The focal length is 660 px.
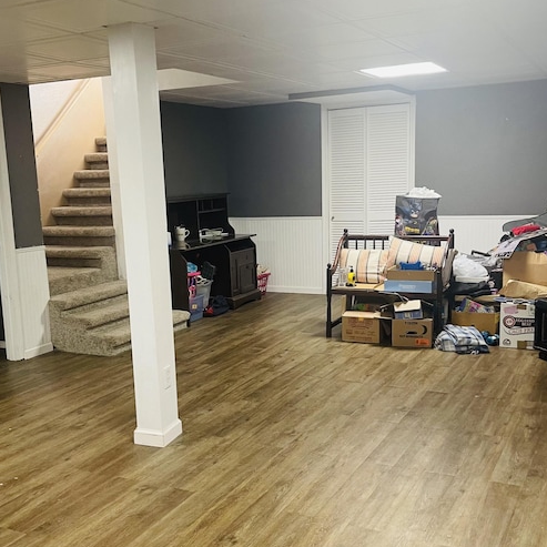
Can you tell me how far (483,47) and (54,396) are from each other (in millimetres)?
3898

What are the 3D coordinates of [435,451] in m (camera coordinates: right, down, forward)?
(0.88, 0.97, 3.60)

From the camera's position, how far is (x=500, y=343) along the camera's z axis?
5602 mm

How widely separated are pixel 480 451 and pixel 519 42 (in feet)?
9.09

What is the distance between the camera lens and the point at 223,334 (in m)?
6.36

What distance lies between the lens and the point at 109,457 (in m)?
3.61

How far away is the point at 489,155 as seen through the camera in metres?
7.33

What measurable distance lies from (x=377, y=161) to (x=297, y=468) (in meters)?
5.21

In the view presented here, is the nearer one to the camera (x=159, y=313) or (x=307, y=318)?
(x=159, y=313)

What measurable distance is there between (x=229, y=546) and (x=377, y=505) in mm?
738

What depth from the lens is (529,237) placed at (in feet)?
19.3

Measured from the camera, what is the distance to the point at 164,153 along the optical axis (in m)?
7.35

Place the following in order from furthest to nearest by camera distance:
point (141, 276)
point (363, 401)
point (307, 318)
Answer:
1. point (307, 318)
2. point (363, 401)
3. point (141, 276)

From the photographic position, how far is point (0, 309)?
19.3 feet

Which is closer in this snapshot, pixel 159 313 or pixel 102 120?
pixel 159 313

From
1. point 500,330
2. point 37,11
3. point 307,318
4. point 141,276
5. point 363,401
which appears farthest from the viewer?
point 307,318

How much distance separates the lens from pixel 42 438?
12.8ft

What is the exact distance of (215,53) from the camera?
4.40 m

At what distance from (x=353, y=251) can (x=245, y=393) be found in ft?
7.03

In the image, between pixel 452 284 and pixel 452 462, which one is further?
pixel 452 284

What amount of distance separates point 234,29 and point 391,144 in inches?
176

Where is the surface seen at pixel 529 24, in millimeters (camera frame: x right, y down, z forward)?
(1501, -1456, 3945)

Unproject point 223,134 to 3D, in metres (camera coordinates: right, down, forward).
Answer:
(-0.65, -1.79, 8.51)
